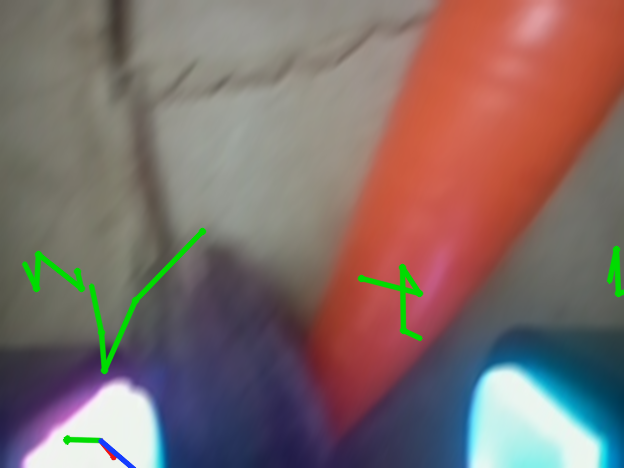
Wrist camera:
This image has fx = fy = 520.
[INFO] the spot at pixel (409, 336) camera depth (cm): 7.2
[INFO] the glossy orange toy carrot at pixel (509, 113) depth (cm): 6.5
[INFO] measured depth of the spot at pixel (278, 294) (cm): 8.5
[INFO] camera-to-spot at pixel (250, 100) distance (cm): 8.4
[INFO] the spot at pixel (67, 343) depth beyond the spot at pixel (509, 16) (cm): 2.1
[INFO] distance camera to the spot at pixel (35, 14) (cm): 7.8
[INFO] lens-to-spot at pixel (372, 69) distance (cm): 8.5
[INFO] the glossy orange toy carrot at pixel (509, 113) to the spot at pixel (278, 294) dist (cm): 4.5
